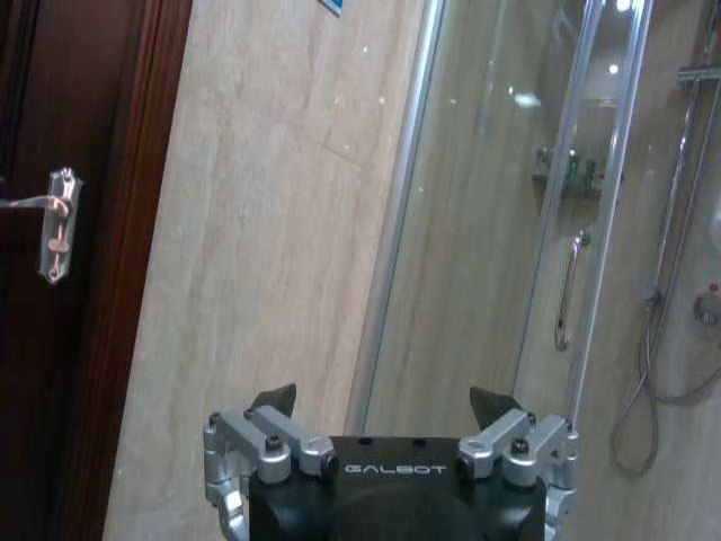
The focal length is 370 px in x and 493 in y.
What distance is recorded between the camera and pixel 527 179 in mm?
675

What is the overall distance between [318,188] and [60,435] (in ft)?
1.812

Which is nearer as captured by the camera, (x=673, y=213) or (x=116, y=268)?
(x=116, y=268)

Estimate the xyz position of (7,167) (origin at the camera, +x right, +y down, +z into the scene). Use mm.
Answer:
(-543, -121, 551)

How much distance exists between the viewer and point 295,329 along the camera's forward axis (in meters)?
0.790

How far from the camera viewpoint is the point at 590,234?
60.6 centimetres

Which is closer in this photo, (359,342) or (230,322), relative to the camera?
(230,322)

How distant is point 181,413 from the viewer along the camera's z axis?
0.664 metres

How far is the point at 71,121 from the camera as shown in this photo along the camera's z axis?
0.583m

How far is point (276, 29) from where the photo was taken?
2.250ft

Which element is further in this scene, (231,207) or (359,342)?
(359,342)

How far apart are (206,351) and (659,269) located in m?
1.364

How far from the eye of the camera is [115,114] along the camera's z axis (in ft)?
1.978

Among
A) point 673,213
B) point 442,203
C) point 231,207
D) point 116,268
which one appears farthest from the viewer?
point 673,213

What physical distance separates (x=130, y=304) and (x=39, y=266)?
0.504 feet

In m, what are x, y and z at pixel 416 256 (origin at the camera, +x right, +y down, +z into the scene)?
(0.113, -0.031, 0.846)

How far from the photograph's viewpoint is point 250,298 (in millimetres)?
717

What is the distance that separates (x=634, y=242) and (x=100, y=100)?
1.526 m

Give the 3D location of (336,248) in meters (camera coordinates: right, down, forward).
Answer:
(-0.069, -0.044, 0.829)

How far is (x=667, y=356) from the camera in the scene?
114.9cm

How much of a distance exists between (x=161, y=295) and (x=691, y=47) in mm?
1641

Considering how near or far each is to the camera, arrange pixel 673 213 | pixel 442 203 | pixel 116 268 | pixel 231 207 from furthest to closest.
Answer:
pixel 673 213
pixel 442 203
pixel 231 207
pixel 116 268

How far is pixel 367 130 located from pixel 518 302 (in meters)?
0.436
